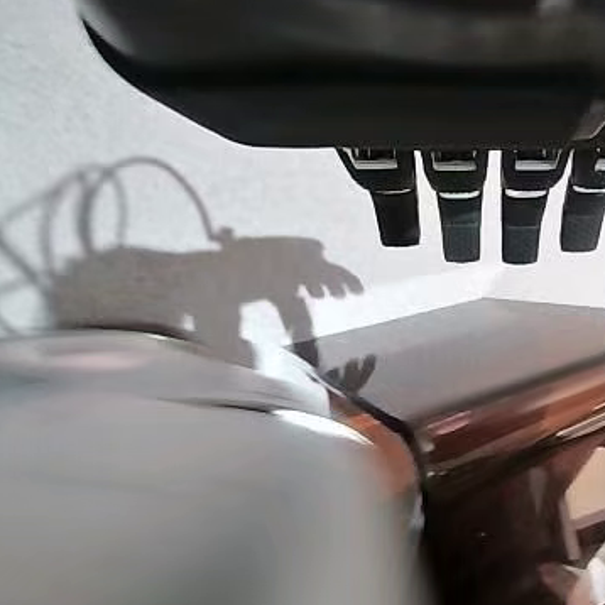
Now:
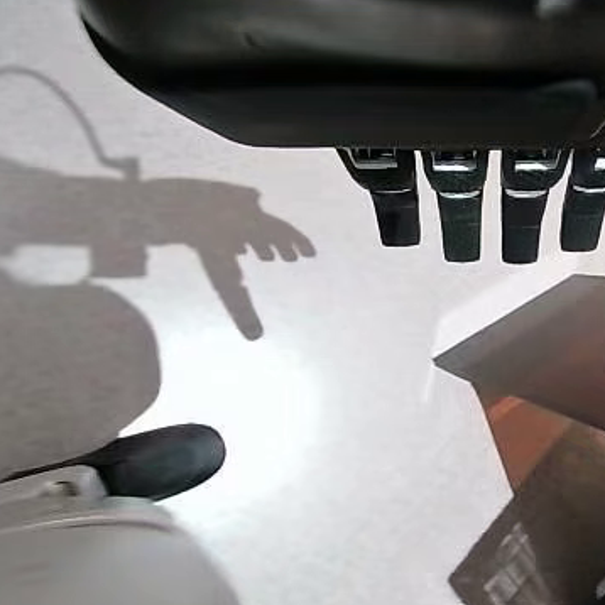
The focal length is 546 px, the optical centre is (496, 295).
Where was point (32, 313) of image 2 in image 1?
out of view
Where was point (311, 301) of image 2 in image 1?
[145, 230]
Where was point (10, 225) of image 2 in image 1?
out of view
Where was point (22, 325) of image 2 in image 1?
out of view
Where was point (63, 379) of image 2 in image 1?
out of view
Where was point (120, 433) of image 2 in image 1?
out of view
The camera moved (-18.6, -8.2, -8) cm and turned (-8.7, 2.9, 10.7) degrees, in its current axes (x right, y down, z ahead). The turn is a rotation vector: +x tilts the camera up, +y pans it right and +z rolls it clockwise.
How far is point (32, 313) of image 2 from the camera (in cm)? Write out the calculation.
Match in image 1: out of view, so can't triangulate
Depth ≈ 45.6 cm
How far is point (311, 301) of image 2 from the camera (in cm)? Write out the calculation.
Match in image 1: (145, 230)
Lens distortion: small
Without the rotation = (145, 230) rotated by (8.7, -2.9, -10.7) degrees = (82, 214)
Parallax in x = 82 − 311 = -229 px
Pixels from centre = 82 − 496 = -414 px
Depth = (focal length × move right − pixels from centre × move ahead) ÷ parallax = (546 × (-18.6) − (-414) × (-8)) ÷ (-229) = (-10155.6 − 3312) ÷ (-229) = -13467.6 ÷ (-229) = 58.8 cm
